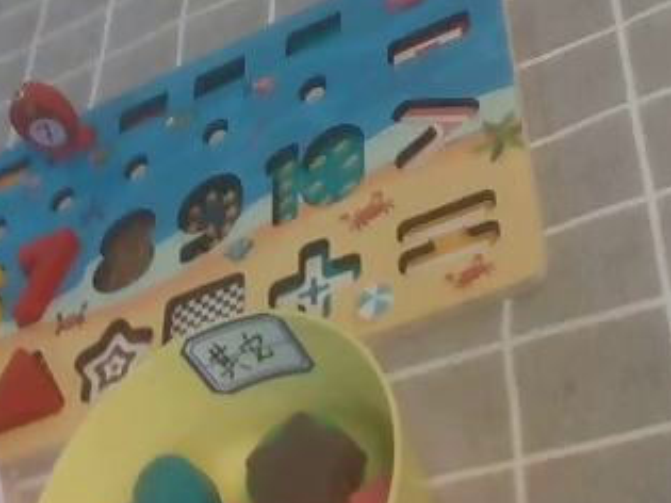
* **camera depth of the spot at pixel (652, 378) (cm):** 35.0
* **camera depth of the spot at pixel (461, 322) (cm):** 39.6
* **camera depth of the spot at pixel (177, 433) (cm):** 39.8
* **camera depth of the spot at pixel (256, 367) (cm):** 38.8
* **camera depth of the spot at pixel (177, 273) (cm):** 47.4
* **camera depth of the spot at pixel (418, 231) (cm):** 42.4
